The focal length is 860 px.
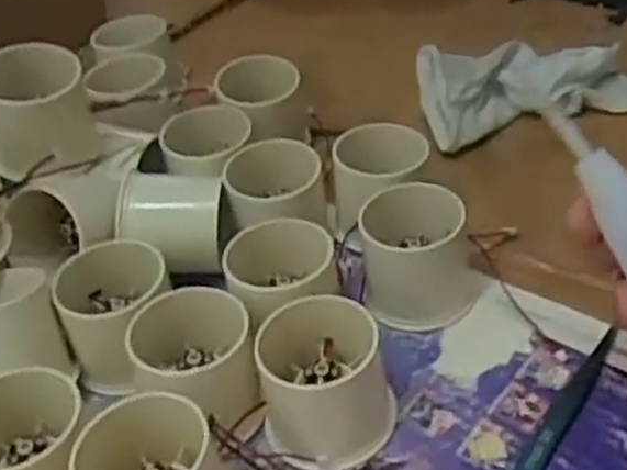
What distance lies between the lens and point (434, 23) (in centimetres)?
68.1

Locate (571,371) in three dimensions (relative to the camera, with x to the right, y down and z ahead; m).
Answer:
(0.115, 0.061, 0.382)

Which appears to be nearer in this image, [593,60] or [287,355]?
[287,355]

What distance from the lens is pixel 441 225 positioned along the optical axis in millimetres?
426

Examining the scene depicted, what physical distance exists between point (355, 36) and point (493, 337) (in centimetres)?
36.7

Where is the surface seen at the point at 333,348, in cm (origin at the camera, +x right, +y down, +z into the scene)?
(0.9, 5.1, 38.9)

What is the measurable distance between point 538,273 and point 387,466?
13.4 cm

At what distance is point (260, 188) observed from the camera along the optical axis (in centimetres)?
47.2

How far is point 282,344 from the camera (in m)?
0.39

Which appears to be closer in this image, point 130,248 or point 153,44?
point 130,248

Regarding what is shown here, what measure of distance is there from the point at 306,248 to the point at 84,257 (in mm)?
108

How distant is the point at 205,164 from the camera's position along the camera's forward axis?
459 millimetres

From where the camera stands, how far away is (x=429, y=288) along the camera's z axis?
429 millimetres

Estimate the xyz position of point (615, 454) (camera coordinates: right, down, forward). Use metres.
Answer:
(0.123, 0.089, 0.349)

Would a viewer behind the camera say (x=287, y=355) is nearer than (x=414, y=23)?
Yes

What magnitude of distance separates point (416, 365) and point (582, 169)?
13.1 centimetres

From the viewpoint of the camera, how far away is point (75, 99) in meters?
0.45

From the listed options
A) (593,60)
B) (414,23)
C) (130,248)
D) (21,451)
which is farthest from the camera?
(414,23)

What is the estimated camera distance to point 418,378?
1.296 ft

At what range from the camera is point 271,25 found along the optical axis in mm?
702

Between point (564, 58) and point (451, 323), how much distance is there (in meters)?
0.21

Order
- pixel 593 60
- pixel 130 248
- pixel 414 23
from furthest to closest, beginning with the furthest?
pixel 414 23 → pixel 593 60 → pixel 130 248

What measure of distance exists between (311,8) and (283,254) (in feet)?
1.09
